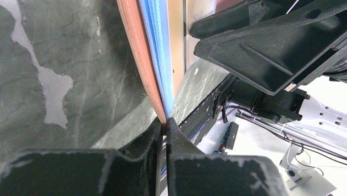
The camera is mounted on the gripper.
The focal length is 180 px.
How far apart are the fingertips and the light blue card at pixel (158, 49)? Roughly 6.9 cm
